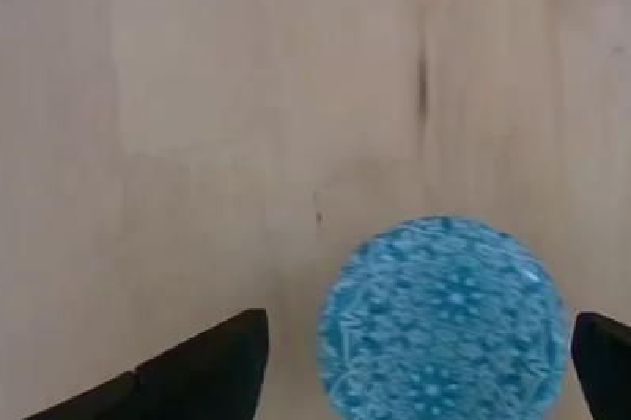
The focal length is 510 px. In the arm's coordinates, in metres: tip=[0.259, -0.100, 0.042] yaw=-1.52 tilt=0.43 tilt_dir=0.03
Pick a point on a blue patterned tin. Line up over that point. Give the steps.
Blue patterned tin: pixel (441, 338)
Spot straight below the gripper: (411, 326)
Error right in the image ≈ 0.008 m
Error up in the image ≈ -0.003 m
Image right, in the arm's axes = (cos(yaw), sin(yaw)) = (cos(-1.52), sin(-1.52)) = (0.051, -0.999)
Image up, in the arm's axes = (-sin(yaw), cos(yaw)) = (0.999, 0.051)
Move = error right · image right + error up · image up = 0.008 · (0.051, -0.999) + (-0.003) · (0.999, 0.051) = (-0.003, -0.008) m
New position = tip + move = (0.259, -0.100) + (-0.003, -0.008) = (0.256, -0.108) m
Distance to move = √((-0.003)² + (-0.008)²) = 0.009 m
Already lined up (within 0.02 m)? 0.009 < 0.02, so yes
